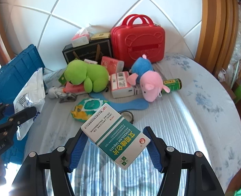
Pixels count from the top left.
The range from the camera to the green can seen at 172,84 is 410 mm.
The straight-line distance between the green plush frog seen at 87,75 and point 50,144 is 331 mm.
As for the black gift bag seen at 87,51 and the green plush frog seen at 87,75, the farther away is the black gift bag.
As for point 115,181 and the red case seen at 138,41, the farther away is the red case seen at 138,41.
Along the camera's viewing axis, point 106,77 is 459 mm out.
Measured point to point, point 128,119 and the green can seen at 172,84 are 241 mm apart.
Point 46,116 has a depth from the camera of 415 mm.
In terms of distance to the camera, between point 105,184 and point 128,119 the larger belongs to point 128,119.
